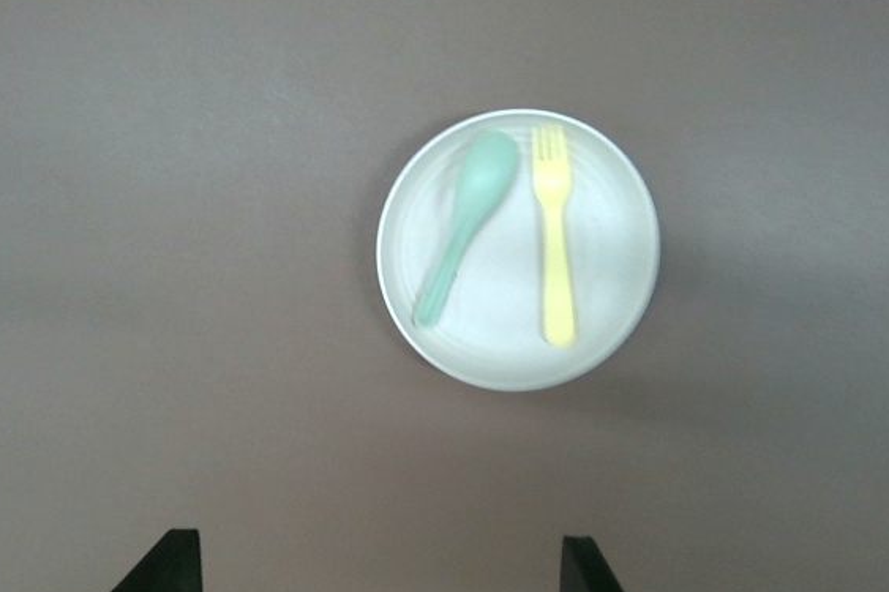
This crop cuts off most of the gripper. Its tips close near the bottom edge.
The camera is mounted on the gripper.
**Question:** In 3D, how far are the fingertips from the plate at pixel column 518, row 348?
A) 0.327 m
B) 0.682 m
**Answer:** A)

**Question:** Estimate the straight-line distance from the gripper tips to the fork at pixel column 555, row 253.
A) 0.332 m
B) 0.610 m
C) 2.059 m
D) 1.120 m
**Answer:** A)

